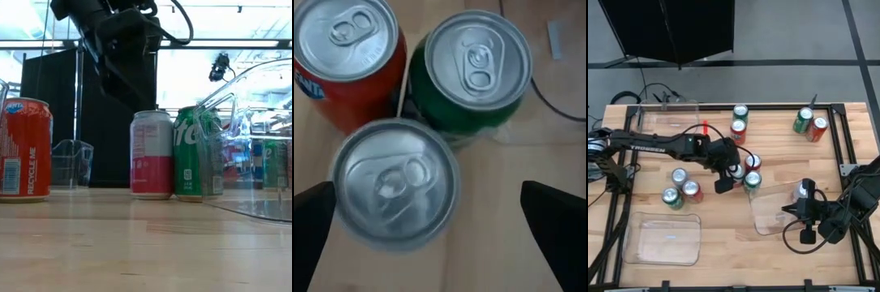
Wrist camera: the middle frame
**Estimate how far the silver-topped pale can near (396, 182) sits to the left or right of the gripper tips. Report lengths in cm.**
1.2 to the left

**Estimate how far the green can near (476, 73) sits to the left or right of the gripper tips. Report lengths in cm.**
2.6 to the right

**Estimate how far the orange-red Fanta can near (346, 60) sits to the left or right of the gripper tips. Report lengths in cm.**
3.6 to the left

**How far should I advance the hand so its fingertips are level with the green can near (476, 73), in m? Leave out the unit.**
0.033

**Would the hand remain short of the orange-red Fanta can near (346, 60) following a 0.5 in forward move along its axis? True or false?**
True

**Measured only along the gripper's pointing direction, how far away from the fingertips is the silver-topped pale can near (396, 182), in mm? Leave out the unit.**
7

